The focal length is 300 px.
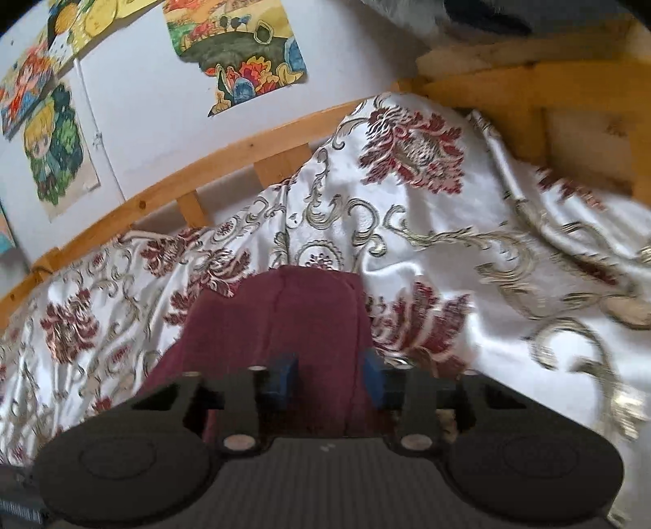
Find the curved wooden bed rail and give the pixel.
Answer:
(162,199)

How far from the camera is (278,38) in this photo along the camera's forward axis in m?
0.487

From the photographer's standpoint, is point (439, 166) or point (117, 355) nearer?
point (439, 166)

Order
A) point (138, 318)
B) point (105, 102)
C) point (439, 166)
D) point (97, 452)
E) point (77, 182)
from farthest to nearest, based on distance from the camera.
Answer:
point (77, 182) → point (105, 102) → point (138, 318) → point (439, 166) → point (97, 452)

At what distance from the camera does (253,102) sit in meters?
0.555

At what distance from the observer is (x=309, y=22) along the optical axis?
0.473 m

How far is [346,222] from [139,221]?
1.736 ft

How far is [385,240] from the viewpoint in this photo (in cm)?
28.6

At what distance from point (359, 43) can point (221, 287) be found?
0.580 m

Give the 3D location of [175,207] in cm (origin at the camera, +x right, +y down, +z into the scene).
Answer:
(-34.4, -16.7, 60.1)

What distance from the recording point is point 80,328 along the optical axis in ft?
1.400

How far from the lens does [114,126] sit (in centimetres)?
52.3

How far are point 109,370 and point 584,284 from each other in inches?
21.36

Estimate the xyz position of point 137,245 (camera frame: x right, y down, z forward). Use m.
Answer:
(-0.422, -0.082, 0.568)

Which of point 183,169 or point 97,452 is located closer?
point 97,452

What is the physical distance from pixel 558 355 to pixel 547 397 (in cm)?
2.0

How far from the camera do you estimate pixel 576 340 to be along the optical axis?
0.099 metres

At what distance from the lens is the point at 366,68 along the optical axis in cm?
53.5
